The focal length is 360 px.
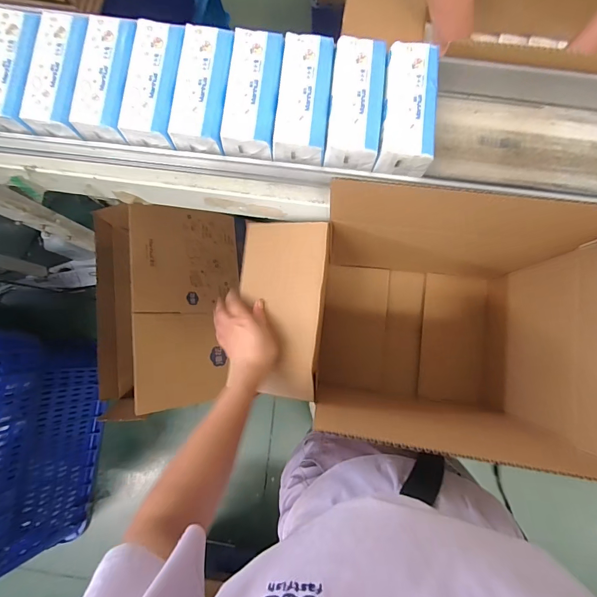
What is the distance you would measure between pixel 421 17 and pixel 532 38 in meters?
0.293

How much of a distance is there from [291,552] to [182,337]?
0.877m

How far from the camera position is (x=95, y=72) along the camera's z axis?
0.420m

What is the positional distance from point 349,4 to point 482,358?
0.686m

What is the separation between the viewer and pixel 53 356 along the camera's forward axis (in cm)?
147.0

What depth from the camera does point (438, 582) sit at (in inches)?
7.95

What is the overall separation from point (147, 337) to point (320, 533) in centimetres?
81.8

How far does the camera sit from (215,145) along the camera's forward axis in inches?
16.72

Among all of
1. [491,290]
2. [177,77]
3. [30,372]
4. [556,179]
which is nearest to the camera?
[177,77]

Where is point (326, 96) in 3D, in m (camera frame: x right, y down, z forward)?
(0.032, -0.235, 0.423)

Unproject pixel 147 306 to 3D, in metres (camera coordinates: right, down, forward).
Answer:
(-0.401, 0.021, 0.944)

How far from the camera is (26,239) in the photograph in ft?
4.717

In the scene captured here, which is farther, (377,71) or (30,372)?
(30,372)

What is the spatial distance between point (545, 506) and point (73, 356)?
5.971 ft

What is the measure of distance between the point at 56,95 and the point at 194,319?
0.707 metres

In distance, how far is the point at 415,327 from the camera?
2.504 feet

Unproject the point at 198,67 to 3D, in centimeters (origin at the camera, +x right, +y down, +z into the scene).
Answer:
(-11.8, -27.1, 42.2)

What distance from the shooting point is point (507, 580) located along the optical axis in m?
0.211

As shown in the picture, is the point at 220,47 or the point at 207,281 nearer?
the point at 220,47

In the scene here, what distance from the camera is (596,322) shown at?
1.476 ft

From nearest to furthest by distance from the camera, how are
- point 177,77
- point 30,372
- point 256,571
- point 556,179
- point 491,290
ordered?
point 256,571
point 177,77
point 556,179
point 491,290
point 30,372

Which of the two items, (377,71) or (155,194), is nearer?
(377,71)

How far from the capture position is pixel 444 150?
500mm
